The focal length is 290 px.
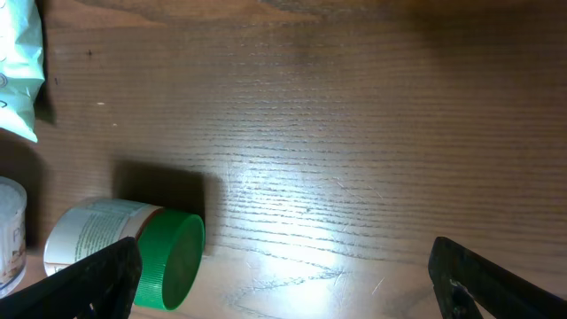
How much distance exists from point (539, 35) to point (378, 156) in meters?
0.108

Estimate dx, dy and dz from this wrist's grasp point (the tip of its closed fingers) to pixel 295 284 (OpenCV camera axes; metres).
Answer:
(0.012, 0.069, 0.140)

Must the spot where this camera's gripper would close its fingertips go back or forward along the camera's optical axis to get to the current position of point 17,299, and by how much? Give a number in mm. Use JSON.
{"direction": "back", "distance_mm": 34}

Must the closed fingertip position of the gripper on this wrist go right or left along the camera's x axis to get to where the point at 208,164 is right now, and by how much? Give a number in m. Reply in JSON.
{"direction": "left", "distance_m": 0.054}

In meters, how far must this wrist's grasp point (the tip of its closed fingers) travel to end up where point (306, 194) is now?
0.116

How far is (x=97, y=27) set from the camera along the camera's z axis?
0.196 m

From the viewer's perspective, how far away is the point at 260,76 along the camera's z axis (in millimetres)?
189

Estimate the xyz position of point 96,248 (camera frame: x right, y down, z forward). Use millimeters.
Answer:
(-114, 55, 175)

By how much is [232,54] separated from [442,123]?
0.463 ft

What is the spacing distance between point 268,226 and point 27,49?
0.687ft

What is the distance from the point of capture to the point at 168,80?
0.655ft

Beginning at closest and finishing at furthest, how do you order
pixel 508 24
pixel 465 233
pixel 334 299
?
pixel 508 24
pixel 465 233
pixel 334 299

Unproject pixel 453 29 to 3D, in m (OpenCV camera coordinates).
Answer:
(0.099, -0.074, 0.164)

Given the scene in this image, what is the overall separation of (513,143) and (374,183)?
0.286ft

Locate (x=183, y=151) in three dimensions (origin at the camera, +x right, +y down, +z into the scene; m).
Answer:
(-0.072, -0.005, 0.214)

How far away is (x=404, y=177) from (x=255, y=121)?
0.108m

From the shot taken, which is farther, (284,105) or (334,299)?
(334,299)

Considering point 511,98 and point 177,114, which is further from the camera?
point 177,114

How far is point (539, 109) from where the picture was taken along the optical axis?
16.9 cm

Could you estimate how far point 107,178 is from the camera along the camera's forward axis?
0.762ft

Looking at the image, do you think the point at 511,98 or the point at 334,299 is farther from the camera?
the point at 334,299

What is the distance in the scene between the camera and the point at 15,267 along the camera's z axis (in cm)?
24.1

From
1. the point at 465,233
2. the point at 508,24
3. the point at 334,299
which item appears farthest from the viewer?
the point at 334,299

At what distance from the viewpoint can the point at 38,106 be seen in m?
0.223

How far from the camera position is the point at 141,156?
8.72 inches

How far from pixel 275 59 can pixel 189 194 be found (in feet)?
0.399

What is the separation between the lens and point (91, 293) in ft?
0.253
